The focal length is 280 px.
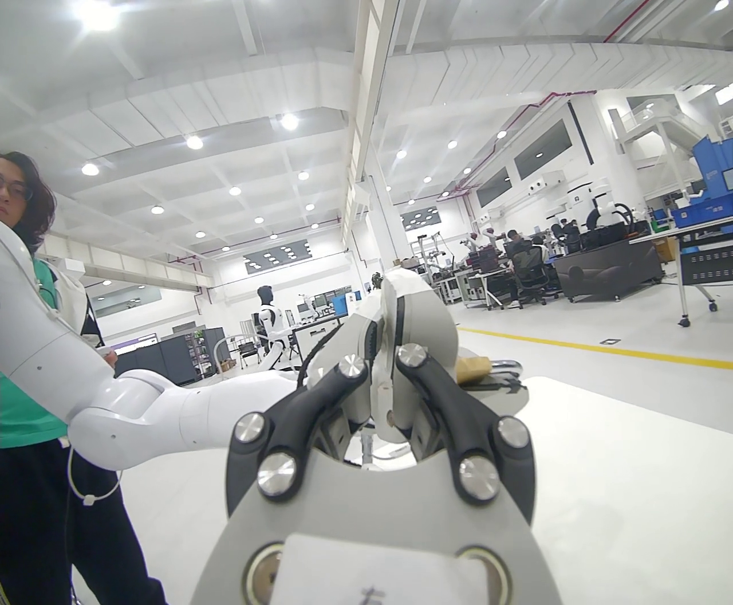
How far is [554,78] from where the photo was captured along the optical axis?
12.260ft

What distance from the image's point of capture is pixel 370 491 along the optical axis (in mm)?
57

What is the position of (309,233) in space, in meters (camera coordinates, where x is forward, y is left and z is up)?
(6.289, 1.423, 1.252)

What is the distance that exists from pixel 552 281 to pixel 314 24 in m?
4.531

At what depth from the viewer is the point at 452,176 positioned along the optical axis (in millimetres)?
6020

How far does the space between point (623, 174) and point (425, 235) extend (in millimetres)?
3535

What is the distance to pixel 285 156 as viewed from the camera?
169.04 inches

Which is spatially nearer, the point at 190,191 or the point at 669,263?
the point at 669,263

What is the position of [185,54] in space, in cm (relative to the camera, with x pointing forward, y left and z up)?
(248.0, 185.9, 230.1)

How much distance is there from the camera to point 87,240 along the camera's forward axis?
4.267 metres

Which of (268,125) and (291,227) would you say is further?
(291,227)

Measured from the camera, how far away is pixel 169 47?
2.370 metres

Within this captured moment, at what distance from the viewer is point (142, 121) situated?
9.243 ft

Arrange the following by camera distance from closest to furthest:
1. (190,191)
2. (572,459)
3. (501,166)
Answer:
(572,459) → (190,191) → (501,166)

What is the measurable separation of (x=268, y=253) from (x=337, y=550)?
651.1 cm

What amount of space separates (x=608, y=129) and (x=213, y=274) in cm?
801.8

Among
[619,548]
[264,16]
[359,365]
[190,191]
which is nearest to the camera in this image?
[359,365]

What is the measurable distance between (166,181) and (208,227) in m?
1.498

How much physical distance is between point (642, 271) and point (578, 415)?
3858 mm

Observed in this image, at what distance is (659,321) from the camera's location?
6.918 ft

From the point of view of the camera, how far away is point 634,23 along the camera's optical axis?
3225mm

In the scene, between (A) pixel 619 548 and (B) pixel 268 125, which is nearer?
(A) pixel 619 548

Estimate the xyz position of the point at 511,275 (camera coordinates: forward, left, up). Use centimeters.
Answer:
(458.3, -235.1, 19.8)
